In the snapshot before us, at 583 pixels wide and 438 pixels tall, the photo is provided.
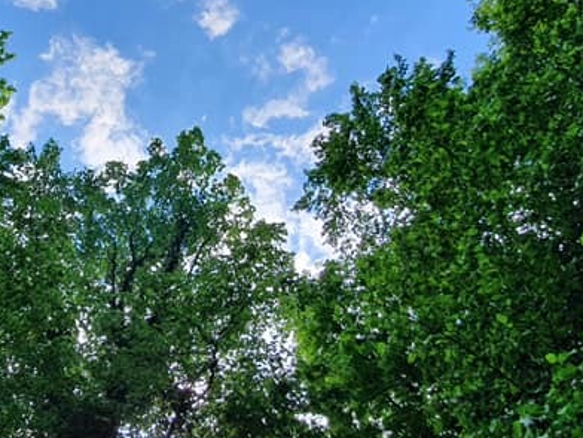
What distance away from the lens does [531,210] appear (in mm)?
9895

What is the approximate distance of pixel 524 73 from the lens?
432 inches

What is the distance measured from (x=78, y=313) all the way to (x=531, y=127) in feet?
37.1

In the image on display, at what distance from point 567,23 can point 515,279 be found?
436 cm

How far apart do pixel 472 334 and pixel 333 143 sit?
7.22 m

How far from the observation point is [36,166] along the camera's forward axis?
1703 centimetres

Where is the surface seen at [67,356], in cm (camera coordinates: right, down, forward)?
(-556, 342, 1371)

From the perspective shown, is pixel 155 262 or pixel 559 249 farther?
pixel 155 262

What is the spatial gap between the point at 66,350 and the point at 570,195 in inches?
429

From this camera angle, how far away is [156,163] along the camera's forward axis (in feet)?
64.6

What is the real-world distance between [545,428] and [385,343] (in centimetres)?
474

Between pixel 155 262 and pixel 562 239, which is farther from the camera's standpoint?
pixel 155 262

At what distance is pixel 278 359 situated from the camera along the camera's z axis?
56.0 feet

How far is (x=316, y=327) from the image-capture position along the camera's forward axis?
1412 centimetres

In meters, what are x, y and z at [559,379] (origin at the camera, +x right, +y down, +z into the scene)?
(2.05, 1.26, 5.60)

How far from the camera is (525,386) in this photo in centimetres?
827

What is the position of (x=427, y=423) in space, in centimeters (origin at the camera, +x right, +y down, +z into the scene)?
(201, 331, 1082)

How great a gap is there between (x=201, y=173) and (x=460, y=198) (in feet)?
36.0

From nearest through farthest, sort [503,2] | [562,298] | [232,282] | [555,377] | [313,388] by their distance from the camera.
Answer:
1. [555,377]
2. [562,298]
3. [503,2]
4. [313,388]
5. [232,282]

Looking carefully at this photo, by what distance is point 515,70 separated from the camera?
11.0m

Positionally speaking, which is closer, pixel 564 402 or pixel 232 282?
pixel 564 402

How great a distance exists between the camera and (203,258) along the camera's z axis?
19.3 meters

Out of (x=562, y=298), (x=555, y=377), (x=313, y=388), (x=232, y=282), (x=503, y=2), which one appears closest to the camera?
(x=555, y=377)
